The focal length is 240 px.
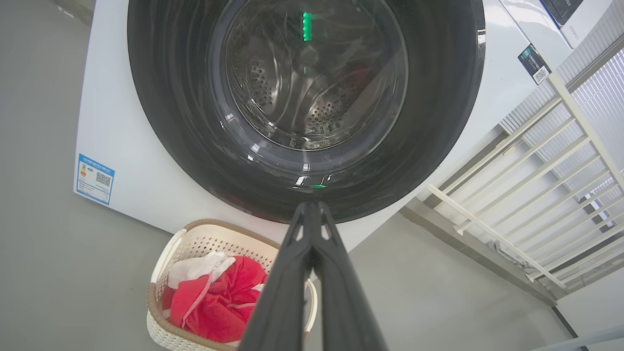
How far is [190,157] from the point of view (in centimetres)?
38.4

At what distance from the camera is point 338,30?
0.328m

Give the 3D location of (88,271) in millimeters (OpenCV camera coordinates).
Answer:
(-401, 182, 407)

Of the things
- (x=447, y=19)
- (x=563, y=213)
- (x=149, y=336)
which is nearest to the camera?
(x=447, y=19)

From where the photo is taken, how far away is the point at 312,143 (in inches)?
17.22

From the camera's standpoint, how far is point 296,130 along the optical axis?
431 mm

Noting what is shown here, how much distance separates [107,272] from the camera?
1.388ft

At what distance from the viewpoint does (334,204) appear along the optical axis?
42.8 centimetres

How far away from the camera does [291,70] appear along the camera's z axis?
1.237 feet

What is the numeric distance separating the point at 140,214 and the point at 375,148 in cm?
50.3

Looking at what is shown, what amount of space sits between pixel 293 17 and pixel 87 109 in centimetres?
36.6

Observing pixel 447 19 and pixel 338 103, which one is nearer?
pixel 447 19

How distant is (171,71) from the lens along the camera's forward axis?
31.8 cm

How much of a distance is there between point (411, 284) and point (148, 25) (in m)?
1.152

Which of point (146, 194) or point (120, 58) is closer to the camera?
point (120, 58)

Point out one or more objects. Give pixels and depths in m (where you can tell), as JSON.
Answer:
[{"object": "basket", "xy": [165, 256]}, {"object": "white railing", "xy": [526, 195], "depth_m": 1.350}, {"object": "door", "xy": [195, 146], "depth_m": 0.376}]

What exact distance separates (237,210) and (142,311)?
23.8cm

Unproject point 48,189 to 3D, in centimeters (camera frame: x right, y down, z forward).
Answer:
(-54.5, 4.1, 46.1)
